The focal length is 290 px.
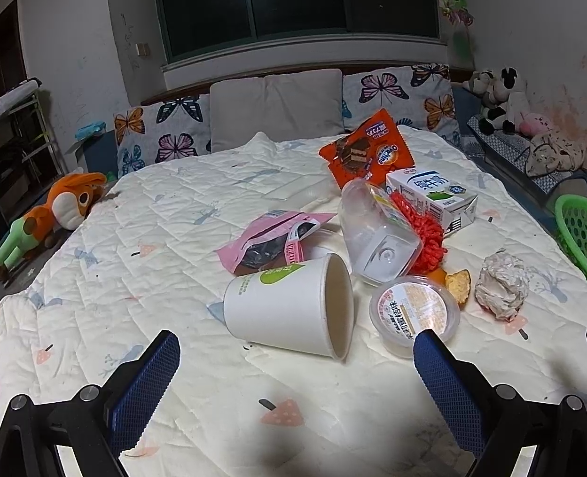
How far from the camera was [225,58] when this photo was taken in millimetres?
1685

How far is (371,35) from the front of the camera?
5.237 ft

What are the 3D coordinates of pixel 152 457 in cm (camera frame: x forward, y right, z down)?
(14.6, -10.3, 15.7)

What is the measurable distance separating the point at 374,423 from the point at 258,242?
0.618 feet

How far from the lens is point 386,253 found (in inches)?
8.57

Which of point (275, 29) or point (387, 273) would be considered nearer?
point (387, 273)

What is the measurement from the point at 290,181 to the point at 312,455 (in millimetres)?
388

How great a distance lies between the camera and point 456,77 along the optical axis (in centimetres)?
116.4

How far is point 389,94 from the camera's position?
1.080m

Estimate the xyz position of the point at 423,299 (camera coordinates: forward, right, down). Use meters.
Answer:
(0.204, 0.100, 0.046)

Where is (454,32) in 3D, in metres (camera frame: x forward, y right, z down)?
(1.340, 1.068, -1.391)

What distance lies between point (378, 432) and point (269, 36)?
2.222 metres

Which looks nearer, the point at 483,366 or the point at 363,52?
the point at 483,366

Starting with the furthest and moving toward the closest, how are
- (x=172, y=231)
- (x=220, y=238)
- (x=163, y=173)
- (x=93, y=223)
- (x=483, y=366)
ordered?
(x=163, y=173)
(x=93, y=223)
(x=172, y=231)
(x=220, y=238)
(x=483, y=366)

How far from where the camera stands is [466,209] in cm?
29.2

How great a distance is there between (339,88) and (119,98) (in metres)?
1.205

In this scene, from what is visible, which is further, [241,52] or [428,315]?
[241,52]

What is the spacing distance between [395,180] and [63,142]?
2025 millimetres

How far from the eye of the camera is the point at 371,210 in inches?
9.53

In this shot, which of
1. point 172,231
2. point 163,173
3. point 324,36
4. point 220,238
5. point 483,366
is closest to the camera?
point 483,366

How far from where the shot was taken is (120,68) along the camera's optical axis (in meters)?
1.189

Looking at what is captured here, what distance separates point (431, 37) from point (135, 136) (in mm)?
2069

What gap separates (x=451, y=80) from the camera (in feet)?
3.837
